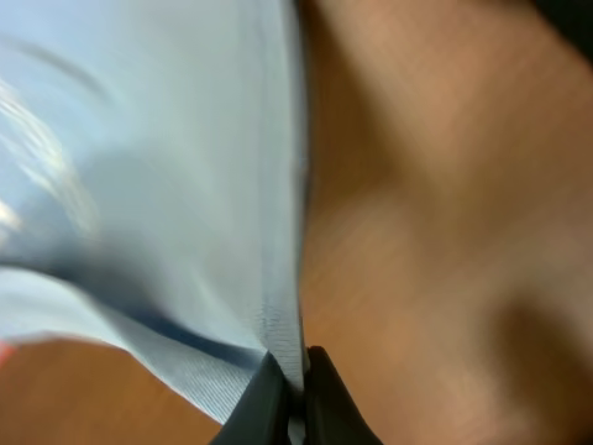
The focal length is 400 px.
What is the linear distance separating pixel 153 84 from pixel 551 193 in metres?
0.253

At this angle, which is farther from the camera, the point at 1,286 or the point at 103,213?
the point at 1,286

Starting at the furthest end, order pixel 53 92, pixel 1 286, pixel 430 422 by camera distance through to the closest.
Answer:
pixel 1 286 → pixel 53 92 → pixel 430 422

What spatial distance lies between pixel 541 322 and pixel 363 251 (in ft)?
0.366

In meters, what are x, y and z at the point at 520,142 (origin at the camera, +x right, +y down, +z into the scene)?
(0.121, -0.043, 0.216)

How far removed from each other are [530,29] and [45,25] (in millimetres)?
312

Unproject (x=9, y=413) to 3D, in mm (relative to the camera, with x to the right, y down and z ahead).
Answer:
(-298, 198, 411)

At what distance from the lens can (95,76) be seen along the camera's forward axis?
0.281m

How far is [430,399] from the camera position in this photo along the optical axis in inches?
10.58

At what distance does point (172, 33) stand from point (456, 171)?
0.643ft

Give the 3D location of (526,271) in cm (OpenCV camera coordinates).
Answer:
(13.3, 2.8, 23.1)

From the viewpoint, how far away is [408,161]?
0.235m

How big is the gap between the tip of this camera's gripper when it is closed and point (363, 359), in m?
0.196

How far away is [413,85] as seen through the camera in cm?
22.4

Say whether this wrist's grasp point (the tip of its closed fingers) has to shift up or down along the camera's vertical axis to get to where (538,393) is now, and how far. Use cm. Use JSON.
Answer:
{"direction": "down", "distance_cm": 7.1}

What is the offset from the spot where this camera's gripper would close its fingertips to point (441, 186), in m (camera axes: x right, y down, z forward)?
(0.085, -0.056, 0.138)

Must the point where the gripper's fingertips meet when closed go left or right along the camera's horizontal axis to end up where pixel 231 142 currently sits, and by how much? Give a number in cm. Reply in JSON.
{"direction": "left", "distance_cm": 4.2}

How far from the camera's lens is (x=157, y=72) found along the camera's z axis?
26.5 cm

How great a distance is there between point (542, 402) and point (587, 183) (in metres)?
0.137

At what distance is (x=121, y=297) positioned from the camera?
33.0 cm

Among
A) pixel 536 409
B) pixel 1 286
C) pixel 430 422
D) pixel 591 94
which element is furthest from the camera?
pixel 1 286

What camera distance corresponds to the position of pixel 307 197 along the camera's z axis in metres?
0.259

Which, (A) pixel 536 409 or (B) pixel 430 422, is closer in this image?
(A) pixel 536 409

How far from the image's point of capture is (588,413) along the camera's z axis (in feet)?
0.756

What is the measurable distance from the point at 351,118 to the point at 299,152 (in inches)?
1.53

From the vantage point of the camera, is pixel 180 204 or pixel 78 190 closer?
pixel 180 204

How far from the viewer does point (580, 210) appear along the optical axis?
0.216 meters
